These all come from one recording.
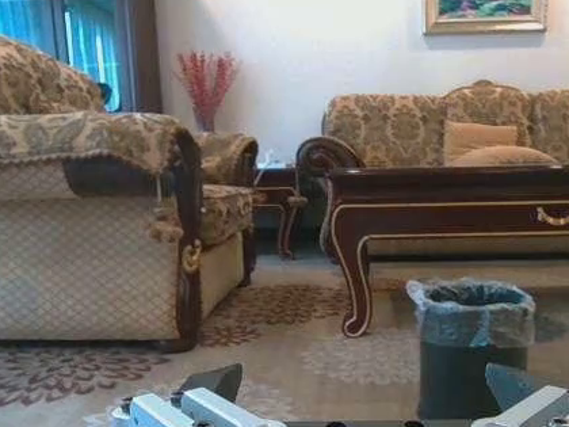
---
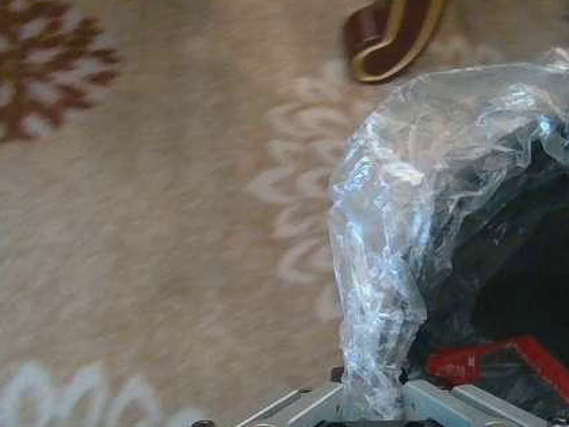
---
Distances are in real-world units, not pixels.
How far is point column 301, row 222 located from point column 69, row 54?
0.3 metres

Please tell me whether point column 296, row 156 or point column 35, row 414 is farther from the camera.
point column 296, row 156

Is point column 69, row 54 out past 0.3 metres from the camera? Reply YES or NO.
YES

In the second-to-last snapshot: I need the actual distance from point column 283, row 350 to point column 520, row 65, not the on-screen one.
2.9 metres

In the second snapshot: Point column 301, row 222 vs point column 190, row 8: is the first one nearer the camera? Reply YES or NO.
YES

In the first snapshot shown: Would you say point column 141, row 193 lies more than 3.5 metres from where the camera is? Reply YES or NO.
NO

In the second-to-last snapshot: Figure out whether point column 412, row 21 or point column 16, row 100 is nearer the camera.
point column 16, row 100

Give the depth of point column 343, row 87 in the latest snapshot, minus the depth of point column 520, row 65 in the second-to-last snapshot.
-2.8 metres

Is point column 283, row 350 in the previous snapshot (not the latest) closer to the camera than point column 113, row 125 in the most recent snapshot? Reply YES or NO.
NO

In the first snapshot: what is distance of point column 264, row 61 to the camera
3.7 metres

